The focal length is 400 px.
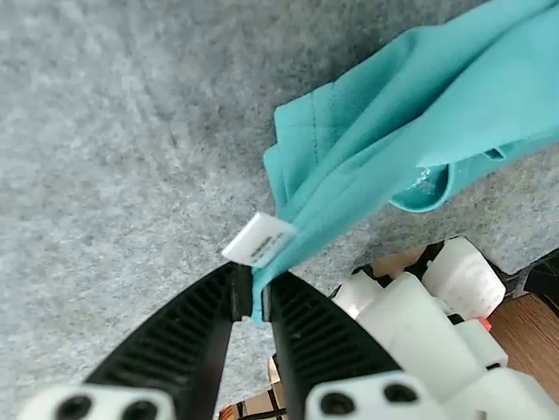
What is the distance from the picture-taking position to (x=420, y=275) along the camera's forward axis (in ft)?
0.687

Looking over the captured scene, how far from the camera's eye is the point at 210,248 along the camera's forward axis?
0.167 meters

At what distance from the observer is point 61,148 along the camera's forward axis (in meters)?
0.126

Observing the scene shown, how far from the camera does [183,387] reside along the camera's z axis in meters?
0.079

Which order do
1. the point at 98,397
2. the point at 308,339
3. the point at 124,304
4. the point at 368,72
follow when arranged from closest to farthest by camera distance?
1. the point at 98,397
2. the point at 308,339
3. the point at 368,72
4. the point at 124,304

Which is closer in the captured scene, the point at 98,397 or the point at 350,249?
the point at 98,397

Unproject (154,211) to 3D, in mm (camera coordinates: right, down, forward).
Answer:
(-43, 2, 149)

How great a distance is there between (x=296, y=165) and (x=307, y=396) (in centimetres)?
7.4

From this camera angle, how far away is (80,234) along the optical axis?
0.146 m

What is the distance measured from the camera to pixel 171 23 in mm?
114

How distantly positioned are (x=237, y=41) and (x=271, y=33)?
0.011m

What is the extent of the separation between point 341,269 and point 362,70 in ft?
0.340

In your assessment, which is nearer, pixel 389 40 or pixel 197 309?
pixel 197 309

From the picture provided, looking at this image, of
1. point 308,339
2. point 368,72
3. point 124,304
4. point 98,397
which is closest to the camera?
point 98,397

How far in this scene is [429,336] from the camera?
0.153 meters

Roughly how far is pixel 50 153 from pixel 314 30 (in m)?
0.093

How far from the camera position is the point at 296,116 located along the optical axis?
0.126 m

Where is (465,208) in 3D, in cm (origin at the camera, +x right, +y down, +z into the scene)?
(9.6, 0.2, 19.5)

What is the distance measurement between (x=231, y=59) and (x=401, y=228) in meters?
0.114

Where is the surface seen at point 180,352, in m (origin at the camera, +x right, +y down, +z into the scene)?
(-0.020, 0.033, 0.089)

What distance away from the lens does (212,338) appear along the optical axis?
0.096m

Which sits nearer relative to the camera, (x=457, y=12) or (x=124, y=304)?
(x=457, y=12)
